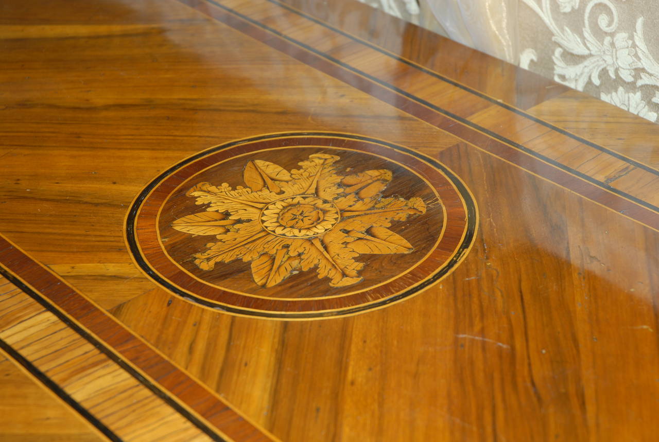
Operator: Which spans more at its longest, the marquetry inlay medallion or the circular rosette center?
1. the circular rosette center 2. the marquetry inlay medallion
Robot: 2. the marquetry inlay medallion
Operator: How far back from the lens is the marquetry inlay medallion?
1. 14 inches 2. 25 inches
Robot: 2. 25 inches
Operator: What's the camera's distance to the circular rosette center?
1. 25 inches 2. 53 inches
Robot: 1. 25 inches
